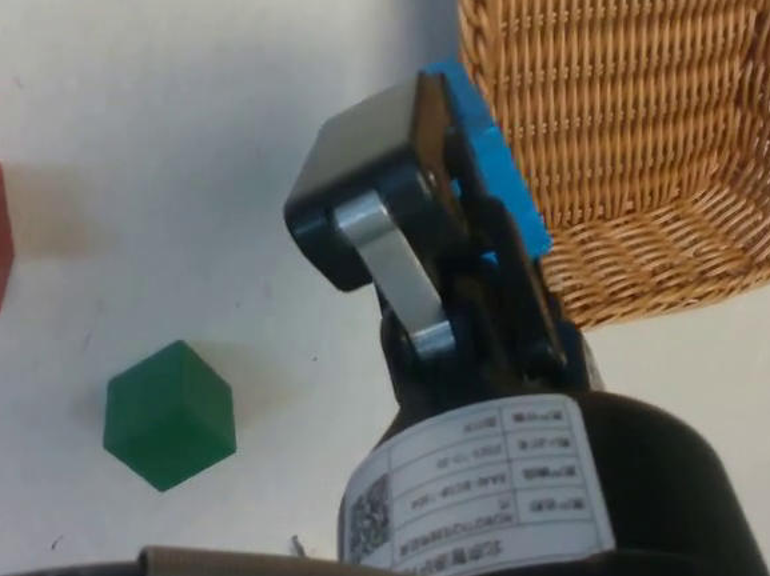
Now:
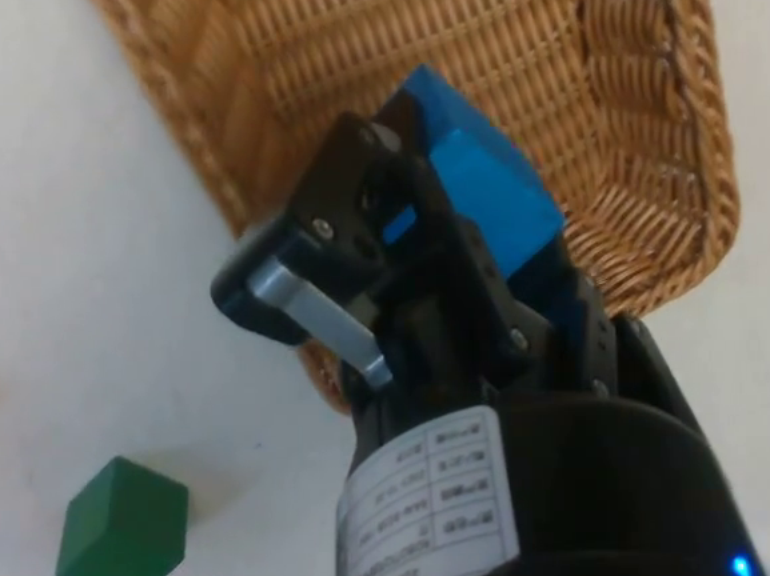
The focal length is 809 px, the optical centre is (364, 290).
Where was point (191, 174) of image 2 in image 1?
[381, 71]
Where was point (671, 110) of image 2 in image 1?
out of view
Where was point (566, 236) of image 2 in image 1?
[666, 219]
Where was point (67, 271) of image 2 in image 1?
[225, 136]
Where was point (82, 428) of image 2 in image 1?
[160, 303]
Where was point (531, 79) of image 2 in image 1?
[700, 68]
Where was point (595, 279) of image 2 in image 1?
[692, 260]
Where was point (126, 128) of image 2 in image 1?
[346, 9]
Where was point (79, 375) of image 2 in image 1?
[185, 246]
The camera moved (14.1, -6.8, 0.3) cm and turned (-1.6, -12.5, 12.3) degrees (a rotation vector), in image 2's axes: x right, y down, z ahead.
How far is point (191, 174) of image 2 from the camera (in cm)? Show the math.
In image 1: (381, 71)
Lens distortion: small
With the camera's turn undone = (381, 71) rotated by (1.6, 12.5, -12.3) degrees = (509, 24)
Disparity in x = 509 − 191 = 318 px
Pixels from centre = 509 − 364 = 145 px
Depth = (focal length × move right − pixels from centre × move ahead) ÷ disparity = (809 × 14.1 − 145 × 0.3) ÷ 318 = (11406.9 − 43.5) ÷ 318 = 11363.4 ÷ 318 = 35.7 cm
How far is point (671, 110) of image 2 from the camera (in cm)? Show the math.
In image 1: out of view, so can't triangulate
Estimated depth ≈ 31.6 cm
